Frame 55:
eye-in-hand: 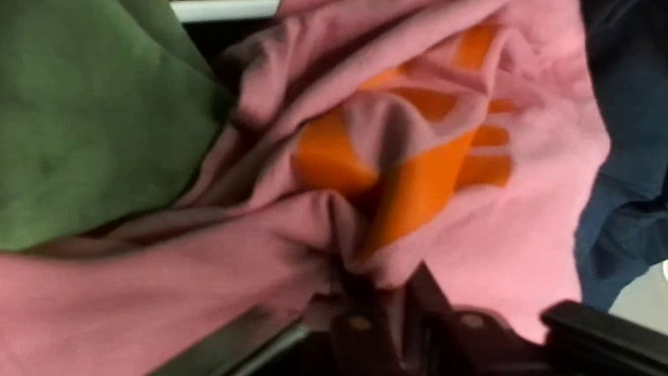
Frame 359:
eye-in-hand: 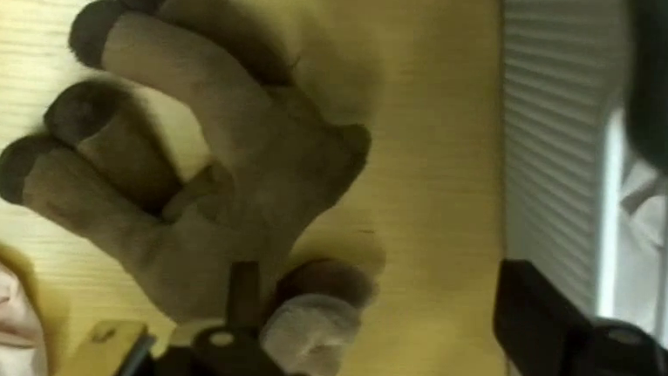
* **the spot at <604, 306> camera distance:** 21.8 cm
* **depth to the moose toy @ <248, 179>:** 23.5 cm
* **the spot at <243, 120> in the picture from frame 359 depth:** 23.0 cm
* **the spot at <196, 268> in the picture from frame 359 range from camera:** 24.1 cm
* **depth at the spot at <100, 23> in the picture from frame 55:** 15.3 cm
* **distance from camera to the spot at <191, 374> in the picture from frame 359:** 10.9 cm
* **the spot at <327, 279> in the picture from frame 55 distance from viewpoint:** 15.9 cm
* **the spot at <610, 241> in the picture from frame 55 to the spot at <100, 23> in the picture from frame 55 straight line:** 27.1 cm
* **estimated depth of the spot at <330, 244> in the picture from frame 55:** 15.8 cm
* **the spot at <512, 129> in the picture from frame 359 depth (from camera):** 29.3 cm
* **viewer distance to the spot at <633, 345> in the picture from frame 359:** 11.6 cm
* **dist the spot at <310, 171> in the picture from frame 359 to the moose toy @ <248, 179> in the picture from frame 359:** 2.4 cm
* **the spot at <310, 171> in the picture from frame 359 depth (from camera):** 24.1 cm
